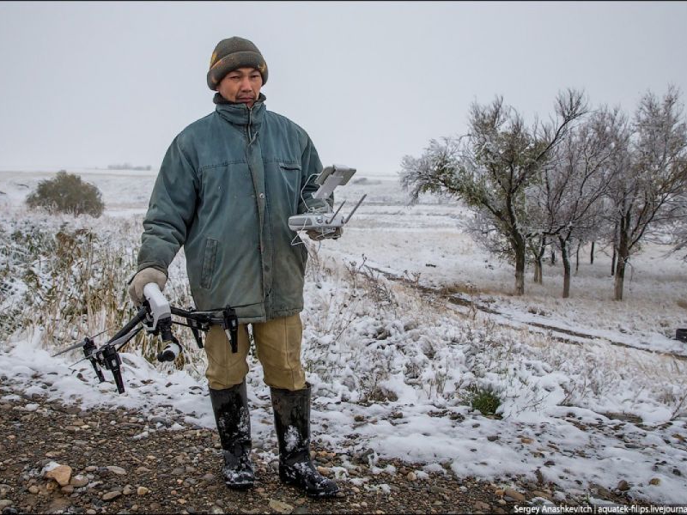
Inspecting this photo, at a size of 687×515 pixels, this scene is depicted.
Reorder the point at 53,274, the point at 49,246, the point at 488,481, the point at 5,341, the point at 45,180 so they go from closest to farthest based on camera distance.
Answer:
the point at 488,481
the point at 5,341
the point at 53,274
the point at 49,246
the point at 45,180

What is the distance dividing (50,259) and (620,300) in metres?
20.7

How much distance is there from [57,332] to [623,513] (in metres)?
4.96

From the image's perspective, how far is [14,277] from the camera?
684 centimetres

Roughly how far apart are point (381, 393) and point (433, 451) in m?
1.15

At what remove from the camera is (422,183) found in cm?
2080

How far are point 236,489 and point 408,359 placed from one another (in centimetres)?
265

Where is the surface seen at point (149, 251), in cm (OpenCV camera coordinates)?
(-89, -3, 235)

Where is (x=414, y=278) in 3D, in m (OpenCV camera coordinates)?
(1.41, 0.42, 10.07)

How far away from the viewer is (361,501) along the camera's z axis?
101 inches

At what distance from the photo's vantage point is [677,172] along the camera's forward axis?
20402 mm

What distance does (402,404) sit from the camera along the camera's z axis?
3.99 meters

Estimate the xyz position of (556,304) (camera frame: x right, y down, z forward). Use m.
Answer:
(7.77, 1.71, 18.48)

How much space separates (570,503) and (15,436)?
325 centimetres

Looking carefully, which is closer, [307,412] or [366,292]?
[307,412]

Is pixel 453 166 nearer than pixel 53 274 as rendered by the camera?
No

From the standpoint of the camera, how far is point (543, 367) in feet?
16.0

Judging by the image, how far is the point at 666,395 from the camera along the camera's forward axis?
15.7 ft

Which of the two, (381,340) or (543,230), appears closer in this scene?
(381,340)

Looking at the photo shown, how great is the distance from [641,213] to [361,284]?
60.3 ft

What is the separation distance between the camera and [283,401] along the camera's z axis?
2.67 meters

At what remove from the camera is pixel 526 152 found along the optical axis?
19751 millimetres

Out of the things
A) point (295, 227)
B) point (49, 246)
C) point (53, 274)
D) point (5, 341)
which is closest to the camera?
point (295, 227)
